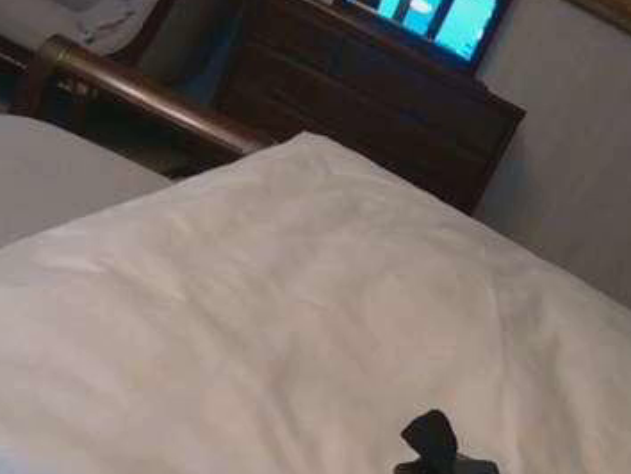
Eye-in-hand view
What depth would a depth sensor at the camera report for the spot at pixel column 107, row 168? 1.3 m
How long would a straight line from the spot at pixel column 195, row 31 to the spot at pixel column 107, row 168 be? 1.7 m
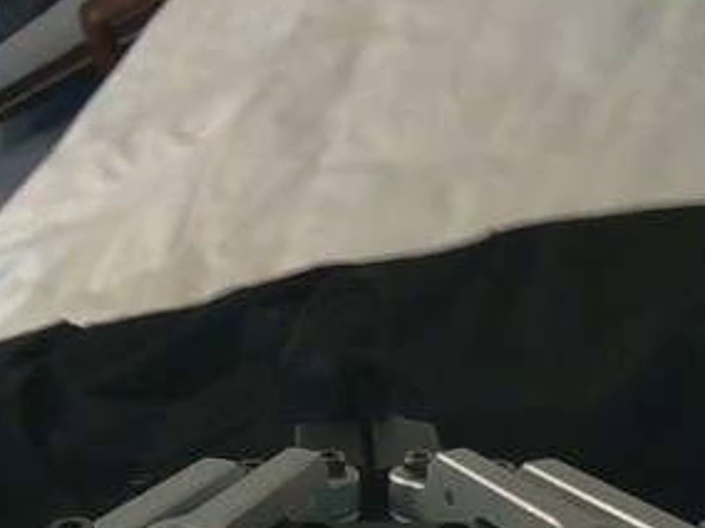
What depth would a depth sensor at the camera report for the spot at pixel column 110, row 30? 2.0 m
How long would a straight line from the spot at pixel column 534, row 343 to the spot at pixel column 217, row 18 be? 0.8 m
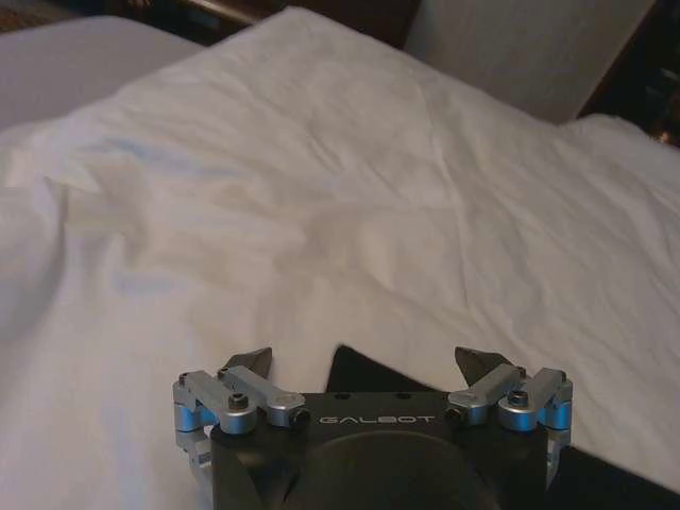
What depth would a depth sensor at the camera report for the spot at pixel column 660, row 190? 1.0 m
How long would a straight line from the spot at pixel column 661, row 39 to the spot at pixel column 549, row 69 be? 0.7 m
